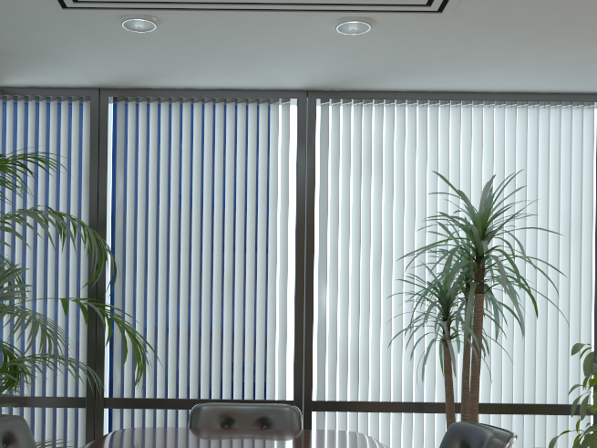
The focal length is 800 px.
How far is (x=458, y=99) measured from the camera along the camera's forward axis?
610 centimetres

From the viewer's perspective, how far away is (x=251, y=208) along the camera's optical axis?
6020 mm

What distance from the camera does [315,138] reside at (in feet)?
19.7

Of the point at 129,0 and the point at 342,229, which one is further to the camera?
the point at 342,229

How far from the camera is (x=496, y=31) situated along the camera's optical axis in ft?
16.3

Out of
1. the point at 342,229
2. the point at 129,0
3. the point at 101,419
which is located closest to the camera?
the point at 129,0

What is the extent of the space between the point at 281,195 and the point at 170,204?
2.70 feet

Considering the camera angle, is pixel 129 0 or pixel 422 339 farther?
pixel 422 339

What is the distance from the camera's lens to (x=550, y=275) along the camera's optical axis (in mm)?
6084

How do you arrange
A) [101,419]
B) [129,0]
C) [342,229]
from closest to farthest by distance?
[129,0] < [101,419] < [342,229]

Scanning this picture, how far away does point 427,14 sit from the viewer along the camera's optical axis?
4.66 m

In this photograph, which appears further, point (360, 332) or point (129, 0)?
point (360, 332)

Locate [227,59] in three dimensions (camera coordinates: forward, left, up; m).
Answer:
(5.40, 0.47, 1.06)

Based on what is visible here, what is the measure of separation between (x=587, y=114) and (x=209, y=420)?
371 cm

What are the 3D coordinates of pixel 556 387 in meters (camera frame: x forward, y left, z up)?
(5.94, -1.90, -1.20)

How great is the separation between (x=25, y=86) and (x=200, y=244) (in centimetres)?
170

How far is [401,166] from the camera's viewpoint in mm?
6115

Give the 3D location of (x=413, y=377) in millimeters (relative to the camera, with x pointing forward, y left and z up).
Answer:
(5889, -847, -1126)

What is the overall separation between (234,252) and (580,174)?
2612 millimetres

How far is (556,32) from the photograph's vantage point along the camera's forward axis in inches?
196

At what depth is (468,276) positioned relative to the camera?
17.7 ft

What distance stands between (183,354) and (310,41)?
2369mm

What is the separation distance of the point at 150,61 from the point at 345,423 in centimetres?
288
